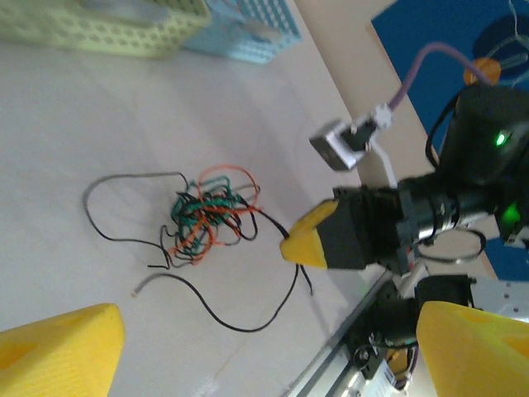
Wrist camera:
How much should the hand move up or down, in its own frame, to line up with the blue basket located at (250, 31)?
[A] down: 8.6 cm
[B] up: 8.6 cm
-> B
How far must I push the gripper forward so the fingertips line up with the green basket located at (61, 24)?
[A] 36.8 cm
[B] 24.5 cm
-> B
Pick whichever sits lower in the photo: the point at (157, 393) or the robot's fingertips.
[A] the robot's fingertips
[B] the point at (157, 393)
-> B
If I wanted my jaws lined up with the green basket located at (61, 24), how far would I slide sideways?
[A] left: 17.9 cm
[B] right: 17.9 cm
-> A
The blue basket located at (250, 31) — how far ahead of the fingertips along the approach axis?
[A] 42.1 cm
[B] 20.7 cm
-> A
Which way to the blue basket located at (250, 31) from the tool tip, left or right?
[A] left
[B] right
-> A
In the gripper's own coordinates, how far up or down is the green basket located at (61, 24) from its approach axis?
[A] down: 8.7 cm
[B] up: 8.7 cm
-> B
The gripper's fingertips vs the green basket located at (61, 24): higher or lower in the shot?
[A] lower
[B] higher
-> A
